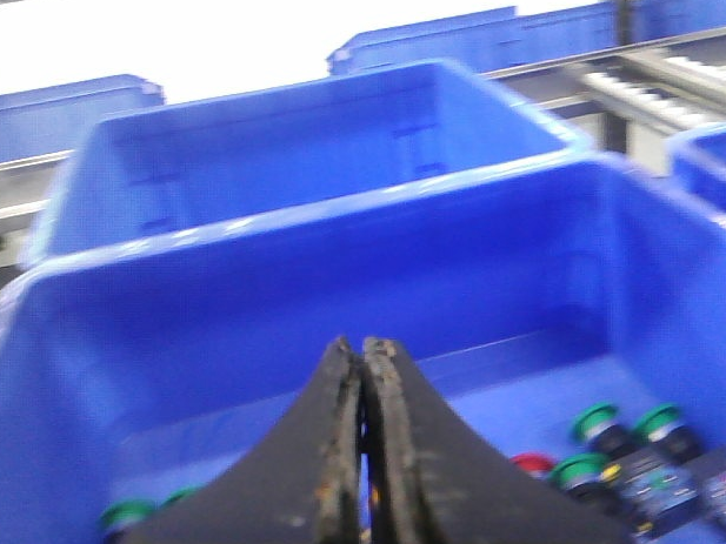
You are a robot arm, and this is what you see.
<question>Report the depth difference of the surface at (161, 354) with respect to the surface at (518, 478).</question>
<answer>0.333 meters</answer>
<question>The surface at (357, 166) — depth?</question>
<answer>0.658 meters</answer>
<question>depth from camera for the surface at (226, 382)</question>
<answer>0.430 meters</answer>
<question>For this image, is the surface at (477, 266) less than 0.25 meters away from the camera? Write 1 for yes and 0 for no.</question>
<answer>0</answer>
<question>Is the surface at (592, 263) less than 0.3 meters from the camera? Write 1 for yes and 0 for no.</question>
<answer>0</answer>
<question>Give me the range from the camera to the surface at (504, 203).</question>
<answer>0.401 meters</answer>
